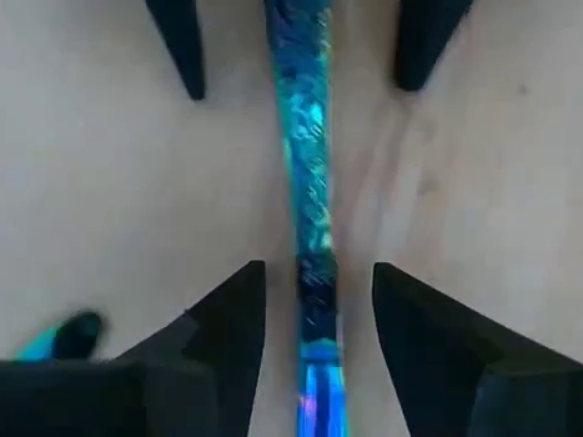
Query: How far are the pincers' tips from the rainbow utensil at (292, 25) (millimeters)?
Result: 71 millimeters
